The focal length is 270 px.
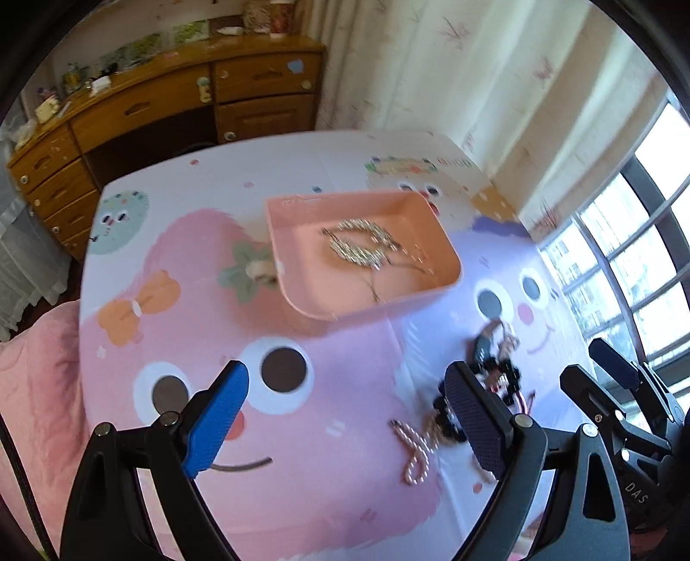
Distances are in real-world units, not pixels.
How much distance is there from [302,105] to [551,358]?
96.6 cm

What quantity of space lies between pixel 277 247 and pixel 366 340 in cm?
13.2

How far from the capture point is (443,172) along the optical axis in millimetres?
398

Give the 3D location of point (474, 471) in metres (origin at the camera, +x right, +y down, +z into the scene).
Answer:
(0.135, 0.183, 0.202)

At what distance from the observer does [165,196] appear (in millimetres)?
284

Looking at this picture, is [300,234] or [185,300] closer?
[185,300]

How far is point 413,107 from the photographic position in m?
0.422

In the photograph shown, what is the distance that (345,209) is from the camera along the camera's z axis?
0.939 ft

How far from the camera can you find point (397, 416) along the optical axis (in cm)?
22.0

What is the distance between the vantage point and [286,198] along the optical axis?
24.7 centimetres

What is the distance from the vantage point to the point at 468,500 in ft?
0.613

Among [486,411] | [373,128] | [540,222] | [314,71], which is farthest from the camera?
[314,71]

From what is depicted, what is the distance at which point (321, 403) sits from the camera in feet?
0.708

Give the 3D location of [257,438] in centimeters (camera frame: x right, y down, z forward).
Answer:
(-7.3, 12.3, 19.3)

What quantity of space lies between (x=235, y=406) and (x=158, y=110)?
0.893 metres

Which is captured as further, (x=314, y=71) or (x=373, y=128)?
(x=314, y=71)

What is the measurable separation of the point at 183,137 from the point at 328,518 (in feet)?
3.279
